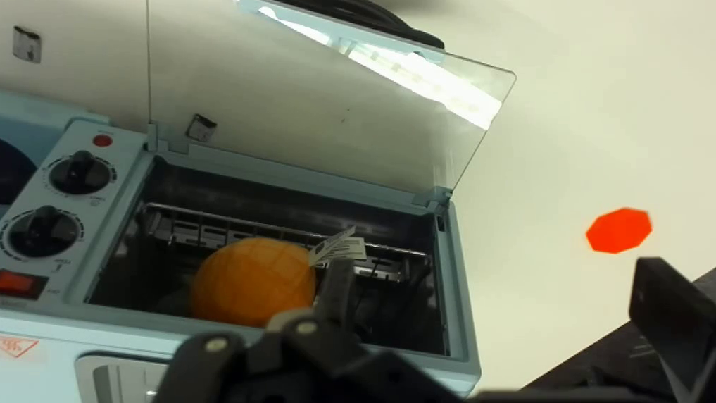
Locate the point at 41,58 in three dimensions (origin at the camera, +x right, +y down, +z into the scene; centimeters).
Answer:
(-24.0, -10.8, 41.3)

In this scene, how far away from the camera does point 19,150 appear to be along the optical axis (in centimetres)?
42.5

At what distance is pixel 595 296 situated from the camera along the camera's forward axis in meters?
0.602

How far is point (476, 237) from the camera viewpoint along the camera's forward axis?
21.15 inches

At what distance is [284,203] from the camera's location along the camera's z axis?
0.500 metres

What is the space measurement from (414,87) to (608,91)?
0.159 meters

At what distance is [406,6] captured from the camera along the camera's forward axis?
14.60 inches

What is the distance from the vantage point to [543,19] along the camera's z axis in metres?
0.372

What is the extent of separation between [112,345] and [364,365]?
10.45 inches

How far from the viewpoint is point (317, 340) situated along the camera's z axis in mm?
111

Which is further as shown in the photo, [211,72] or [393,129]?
[393,129]

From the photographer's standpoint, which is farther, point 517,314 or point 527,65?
point 517,314

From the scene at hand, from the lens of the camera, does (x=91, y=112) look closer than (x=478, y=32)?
No

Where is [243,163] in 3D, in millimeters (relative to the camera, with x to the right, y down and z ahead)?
(-91, -31, 420)

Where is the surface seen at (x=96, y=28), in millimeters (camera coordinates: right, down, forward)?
(-190, -126, 394)

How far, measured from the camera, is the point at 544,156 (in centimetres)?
46.0

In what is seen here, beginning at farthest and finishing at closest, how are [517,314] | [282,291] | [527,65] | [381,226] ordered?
[517,314], [381,226], [527,65], [282,291]

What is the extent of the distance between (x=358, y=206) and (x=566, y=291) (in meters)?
0.287

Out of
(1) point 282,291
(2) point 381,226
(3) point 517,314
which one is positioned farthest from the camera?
(3) point 517,314

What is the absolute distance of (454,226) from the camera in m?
0.439

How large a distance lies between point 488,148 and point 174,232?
0.944 feet

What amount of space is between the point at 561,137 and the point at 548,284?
0.215 metres

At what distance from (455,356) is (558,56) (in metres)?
0.240
